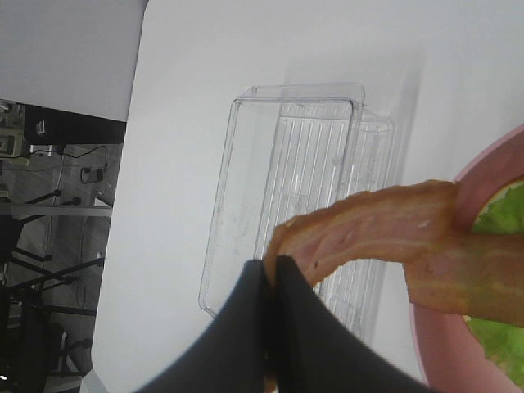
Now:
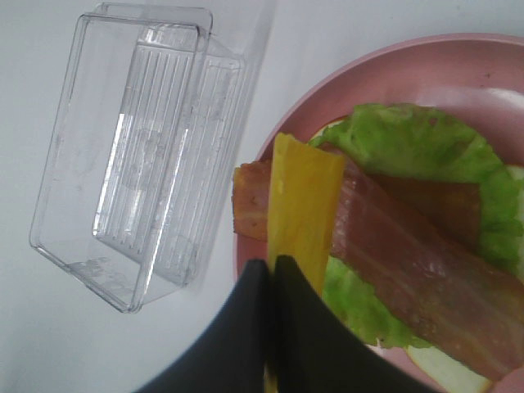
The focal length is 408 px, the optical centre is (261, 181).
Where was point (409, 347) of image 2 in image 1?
out of view
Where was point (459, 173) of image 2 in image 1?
out of view
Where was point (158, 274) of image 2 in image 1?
hidden
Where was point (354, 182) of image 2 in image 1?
out of view
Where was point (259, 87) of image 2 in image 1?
[411, 146]
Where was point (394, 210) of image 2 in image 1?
out of view
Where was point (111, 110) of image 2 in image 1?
[260, 178]
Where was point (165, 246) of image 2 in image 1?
hidden
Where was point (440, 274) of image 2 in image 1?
out of view
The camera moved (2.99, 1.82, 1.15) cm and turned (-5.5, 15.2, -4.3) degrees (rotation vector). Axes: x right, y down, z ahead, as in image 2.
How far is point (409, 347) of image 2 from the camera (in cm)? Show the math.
Match in image 1: out of view, so can't triangulate
Estimated depth ≈ 19.3 cm
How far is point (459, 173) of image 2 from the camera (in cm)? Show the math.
Match in image 1: out of view, so can't triangulate
Estimated depth ≈ 18.0 cm
